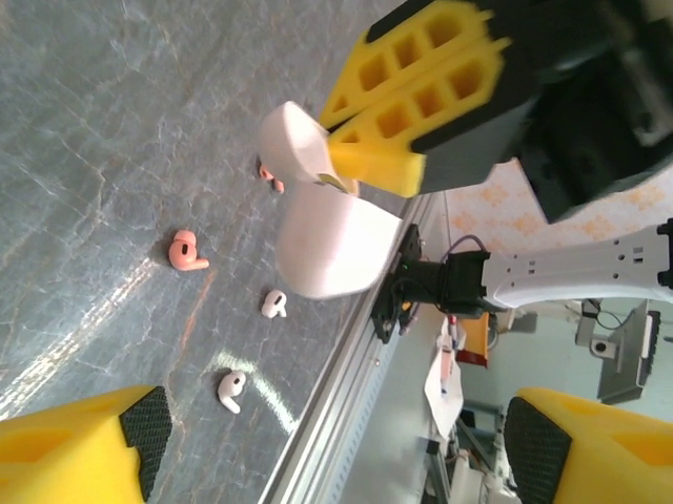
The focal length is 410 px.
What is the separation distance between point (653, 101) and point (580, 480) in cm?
10.1

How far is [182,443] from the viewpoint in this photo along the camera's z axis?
0.261m

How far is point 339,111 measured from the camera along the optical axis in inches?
5.47

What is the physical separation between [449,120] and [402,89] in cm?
1.9

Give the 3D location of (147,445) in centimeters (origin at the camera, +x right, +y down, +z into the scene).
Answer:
(-3.7, 3.9, 8.3)

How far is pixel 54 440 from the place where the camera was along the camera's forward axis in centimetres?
6.4

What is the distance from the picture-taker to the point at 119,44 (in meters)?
0.203

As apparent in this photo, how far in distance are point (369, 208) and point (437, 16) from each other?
0.223 ft

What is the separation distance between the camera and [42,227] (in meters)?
0.179

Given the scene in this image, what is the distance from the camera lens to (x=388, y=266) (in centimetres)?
59.3

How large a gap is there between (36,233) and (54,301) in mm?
32

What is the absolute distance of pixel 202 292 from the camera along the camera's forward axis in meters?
0.268

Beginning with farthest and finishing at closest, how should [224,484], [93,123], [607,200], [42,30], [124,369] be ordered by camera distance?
[607,200] → [224,484] → [124,369] → [93,123] → [42,30]

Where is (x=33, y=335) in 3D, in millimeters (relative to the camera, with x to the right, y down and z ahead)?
(-130, 36, 179)

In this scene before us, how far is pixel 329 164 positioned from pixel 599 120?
0.282 ft

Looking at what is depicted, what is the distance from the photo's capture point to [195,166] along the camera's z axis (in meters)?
0.253

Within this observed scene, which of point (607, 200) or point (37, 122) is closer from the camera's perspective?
point (37, 122)

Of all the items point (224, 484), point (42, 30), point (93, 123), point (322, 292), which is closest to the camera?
point (322, 292)

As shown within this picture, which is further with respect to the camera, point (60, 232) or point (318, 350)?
point (318, 350)

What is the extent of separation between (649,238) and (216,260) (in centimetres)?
38.3

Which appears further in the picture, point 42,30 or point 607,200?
point 607,200

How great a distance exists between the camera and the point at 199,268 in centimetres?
25.7

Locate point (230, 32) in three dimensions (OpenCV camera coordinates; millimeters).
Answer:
(-67, -146, 272)
